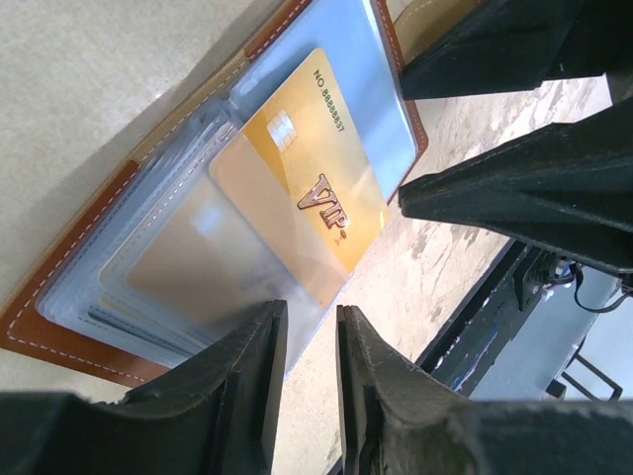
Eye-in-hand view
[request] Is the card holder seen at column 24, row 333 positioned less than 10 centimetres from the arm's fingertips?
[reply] Yes.
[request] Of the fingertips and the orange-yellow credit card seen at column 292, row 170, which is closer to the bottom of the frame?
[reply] The fingertips.
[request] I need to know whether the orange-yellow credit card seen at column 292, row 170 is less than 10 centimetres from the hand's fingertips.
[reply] Yes.
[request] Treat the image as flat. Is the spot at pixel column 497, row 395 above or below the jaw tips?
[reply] Below.
